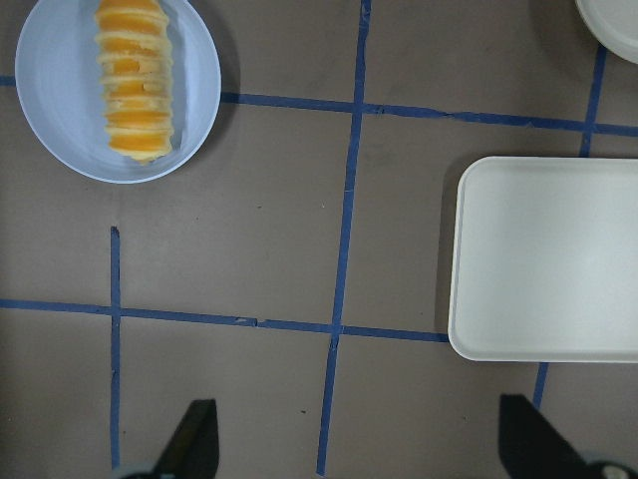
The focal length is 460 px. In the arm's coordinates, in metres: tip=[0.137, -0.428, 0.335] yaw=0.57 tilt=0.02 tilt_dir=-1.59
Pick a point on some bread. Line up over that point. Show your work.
Bread: at (134, 42)
Going straight down, the gripper lands at: (336, 253)
Offset right in the image ≈ -0.180 m
Offset up in the image ≈ 0.206 m
Image right, in the arm's axes = (cos(yaw), sin(yaw)) = (cos(0.57), sin(0.57)) = (0.842, 0.540)
Image up, in the arm's axes = (-sin(yaw), cos(yaw)) = (-0.540, 0.842)
Move = offset right * image right + offset up * image up = -0.180 * (0.842, 0.540) + 0.206 * (-0.540, 0.842) = (-0.263, 0.076) m
Target = tip + move = (0.137, -0.428) + (-0.263, 0.076) = (-0.126, -0.352) m
Distance to move = sqrt((-0.263)^2 + 0.076^2) = 0.274 m
Lined up before the move (within 0.02 m)? 0.274 >= 0.02, so no
